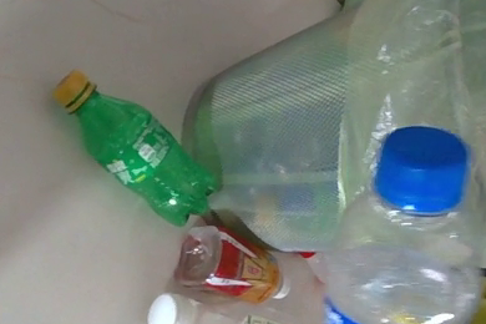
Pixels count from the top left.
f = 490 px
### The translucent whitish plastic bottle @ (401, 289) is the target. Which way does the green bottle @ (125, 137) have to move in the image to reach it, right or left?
Right

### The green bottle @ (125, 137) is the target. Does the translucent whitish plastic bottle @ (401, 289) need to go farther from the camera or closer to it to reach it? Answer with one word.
Farther

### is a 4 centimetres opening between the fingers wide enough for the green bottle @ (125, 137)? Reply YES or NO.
NO

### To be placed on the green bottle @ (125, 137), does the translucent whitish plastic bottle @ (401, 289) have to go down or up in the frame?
Up

